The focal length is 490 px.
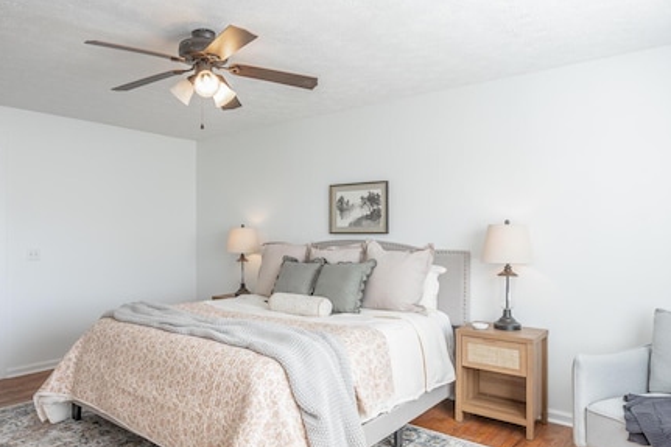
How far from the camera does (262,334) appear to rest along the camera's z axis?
2.60 meters

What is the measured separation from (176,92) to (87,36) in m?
0.60

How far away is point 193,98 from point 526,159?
8.77 ft

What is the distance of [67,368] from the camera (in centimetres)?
310

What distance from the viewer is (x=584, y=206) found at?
3444 millimetres

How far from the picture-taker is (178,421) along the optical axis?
2396 millimetres

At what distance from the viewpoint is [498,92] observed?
3760 mm

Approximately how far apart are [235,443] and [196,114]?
3.34 meters

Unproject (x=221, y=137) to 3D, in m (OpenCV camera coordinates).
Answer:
(-1.34, -1.00, 5.60)

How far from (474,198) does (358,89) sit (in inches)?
48.6

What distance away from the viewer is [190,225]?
229 inches

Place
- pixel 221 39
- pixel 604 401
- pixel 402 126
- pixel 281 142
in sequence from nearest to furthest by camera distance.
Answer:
pixel 221 39
pixel 604 401
pixel 402 126
pixel 281 142

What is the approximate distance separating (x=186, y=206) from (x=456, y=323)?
350 centimetres

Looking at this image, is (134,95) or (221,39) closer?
(221,39)

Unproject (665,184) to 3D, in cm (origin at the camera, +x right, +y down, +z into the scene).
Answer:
(200, -24, 319)

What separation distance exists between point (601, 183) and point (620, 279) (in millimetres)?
635

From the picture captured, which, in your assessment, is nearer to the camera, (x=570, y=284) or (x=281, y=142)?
(x=570, y=284)

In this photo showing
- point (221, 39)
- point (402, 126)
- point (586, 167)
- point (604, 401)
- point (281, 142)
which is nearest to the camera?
point (221, 39)

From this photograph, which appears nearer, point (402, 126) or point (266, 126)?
point (402, 126)

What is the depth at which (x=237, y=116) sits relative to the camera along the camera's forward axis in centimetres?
465

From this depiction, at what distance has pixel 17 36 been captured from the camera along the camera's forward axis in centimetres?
266

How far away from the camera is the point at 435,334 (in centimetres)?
343

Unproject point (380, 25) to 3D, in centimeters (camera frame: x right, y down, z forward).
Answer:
(24, -109, 273)
